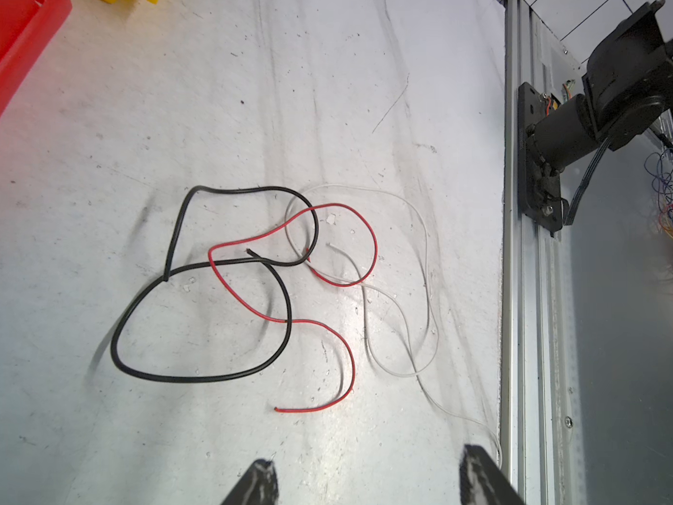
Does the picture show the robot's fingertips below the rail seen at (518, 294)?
Yes.
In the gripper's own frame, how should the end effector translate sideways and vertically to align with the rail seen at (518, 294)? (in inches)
Right 6.7 in; down 2.7 in.
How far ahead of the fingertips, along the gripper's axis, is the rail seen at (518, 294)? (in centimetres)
22.9 cm.
